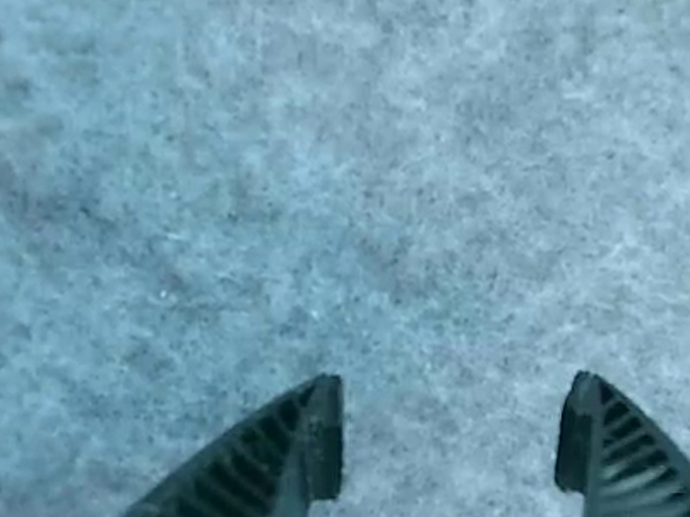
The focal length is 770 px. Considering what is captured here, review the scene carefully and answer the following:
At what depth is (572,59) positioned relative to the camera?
145 mm

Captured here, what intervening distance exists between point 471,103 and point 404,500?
0.073m

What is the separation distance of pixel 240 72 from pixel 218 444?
6.8 cm

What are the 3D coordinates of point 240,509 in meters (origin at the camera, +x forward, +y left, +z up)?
(0.096, 0.013, -0.031)

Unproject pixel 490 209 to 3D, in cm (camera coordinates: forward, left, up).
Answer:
(14.1, -2.7, 0.9)

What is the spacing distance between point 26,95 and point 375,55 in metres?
0.061

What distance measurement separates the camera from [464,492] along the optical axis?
0.135m

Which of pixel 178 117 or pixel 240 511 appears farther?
pixel 178 117

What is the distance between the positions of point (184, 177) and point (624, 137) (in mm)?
82

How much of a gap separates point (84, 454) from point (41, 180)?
0.047m

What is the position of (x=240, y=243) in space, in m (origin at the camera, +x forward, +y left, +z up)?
(0.138, 0.018, 0.003)

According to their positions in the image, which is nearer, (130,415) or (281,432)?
(281,432)

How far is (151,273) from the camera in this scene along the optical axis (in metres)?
0.136

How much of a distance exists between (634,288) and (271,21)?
8.3 centimetres

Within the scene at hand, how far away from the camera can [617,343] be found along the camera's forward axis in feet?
0.457

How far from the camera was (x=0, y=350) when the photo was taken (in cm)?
13.4

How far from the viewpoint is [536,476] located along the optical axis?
0.136 metres

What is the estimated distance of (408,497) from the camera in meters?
0.135

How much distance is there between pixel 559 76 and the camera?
0.144 meters

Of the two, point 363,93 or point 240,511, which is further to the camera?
point 363,93

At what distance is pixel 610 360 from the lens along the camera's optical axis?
0.455ft
